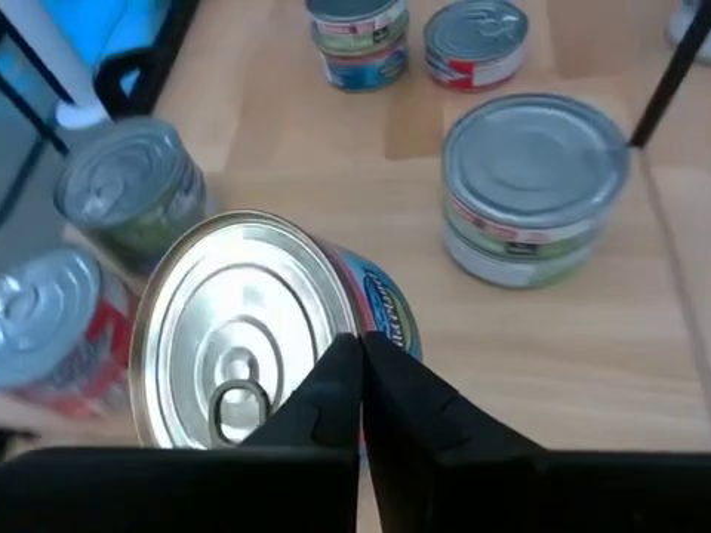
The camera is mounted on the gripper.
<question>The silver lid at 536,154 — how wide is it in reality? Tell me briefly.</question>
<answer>The estimated width of the silver lid at 536,154 is 8.4 cm.</answer>
